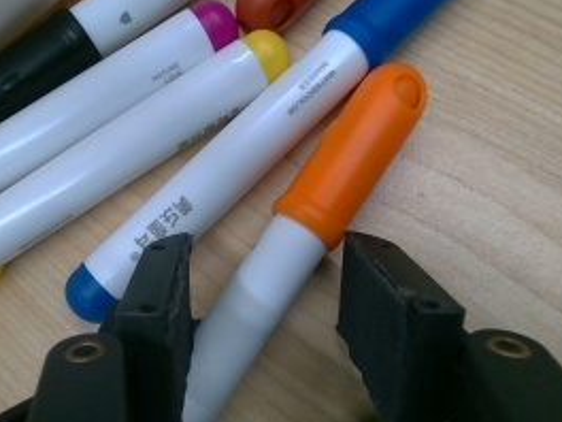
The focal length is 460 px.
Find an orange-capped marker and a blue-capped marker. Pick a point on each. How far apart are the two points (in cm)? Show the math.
Orange-capped marker: pixel (275, 15), depth ~ 11.8 cm
Blue-capped marker: pixel (369, 28), depth ~ 10.9 cm
Offset in the image plane ~ 2.2 cm
Depth offset = 11.8 - 10.9 = 0.9 cm
Distance = sqrt(offset in the image plane**2 + depth offset**2) = sqrt(2.2**2 + 0.9**2) = 2.4 cm
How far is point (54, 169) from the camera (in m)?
0.108
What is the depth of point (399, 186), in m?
0.115
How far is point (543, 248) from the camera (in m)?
0.109
